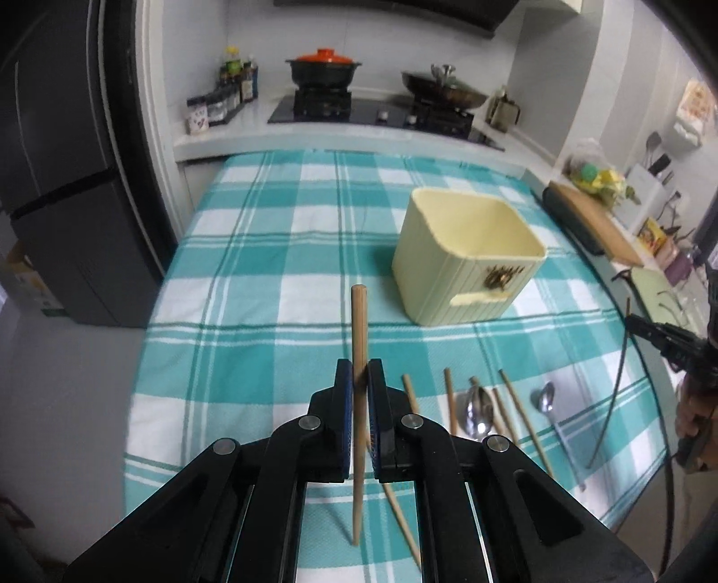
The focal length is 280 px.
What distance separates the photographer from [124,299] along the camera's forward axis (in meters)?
0.839

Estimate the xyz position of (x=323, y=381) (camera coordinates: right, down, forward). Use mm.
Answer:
(-35, 89, 282)

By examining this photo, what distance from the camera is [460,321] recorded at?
1.122 feet

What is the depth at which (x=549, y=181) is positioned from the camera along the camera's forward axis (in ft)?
2.126

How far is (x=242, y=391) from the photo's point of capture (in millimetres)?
262

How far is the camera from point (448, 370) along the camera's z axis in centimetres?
30.3

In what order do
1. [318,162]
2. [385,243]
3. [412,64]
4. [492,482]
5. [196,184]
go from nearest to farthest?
1. [492,482]
2. [385,243]
3. [318,162]
4. [196,184]
5. [412,64]

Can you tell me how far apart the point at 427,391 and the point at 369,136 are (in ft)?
1.960

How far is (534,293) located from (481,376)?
21.1 centimetres

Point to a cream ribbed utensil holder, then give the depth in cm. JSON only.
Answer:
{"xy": [467, 265], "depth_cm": 25.3}

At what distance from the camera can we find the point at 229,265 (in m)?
0.365

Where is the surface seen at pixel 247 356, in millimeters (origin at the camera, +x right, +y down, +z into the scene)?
(-122, 66, 286)

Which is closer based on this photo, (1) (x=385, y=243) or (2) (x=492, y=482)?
(2) (x=492, y=482)

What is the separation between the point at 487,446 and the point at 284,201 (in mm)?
493

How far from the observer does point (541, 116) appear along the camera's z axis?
747 mm

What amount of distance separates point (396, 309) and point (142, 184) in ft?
2.304

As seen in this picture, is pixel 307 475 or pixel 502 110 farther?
pixel 502 110

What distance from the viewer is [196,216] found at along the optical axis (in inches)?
16.89
